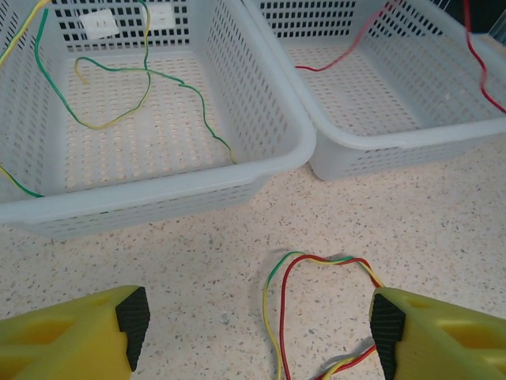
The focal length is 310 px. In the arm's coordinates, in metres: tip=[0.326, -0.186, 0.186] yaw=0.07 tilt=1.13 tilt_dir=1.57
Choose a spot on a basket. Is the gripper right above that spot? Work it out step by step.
Basket: at (155, 166)
Spot straight below the gripper: (224, 374)
Error right in the picture ~ -0.087 m
Error up in the picture ~ 0.190 m
Picture right, in the arm's axes = (cos(yaw), sin(yaw)) = (cos(0.07), sin(0.07)) = (0.998, 0.070)
Picture up, in the arm's axes = (-sin(yaw), cos(yaw)) = (-0.070, 0.998)
Move = error right * picture right + error up * picture up = -0.087 * (0.998, 0.070) + 0.190 * (-0.070, 0.998) = (-0.100, 0.184) m
Goal = tip + move = (0.326, -0.186) + (-0.100, 0.184) = (0.226, -0.002) m
Distance to move = sqrt((-0.100)**2 + 0.184**2) = 0.209 m
Lined up (within 0.02 m)? 0.209 >= 0.02, so no
